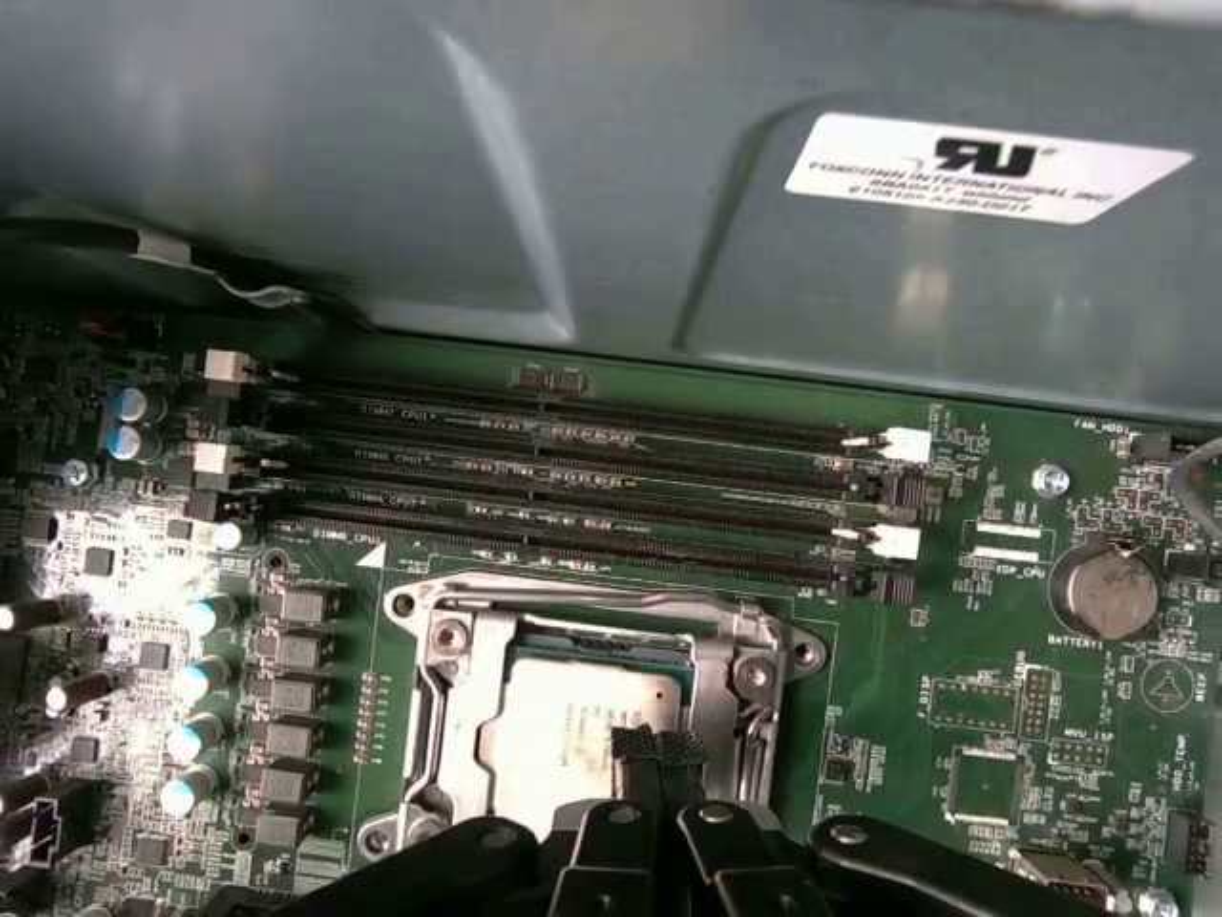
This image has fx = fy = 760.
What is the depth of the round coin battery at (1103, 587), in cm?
17.4
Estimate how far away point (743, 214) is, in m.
0.083
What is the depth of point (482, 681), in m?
0.170
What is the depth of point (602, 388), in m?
0.177
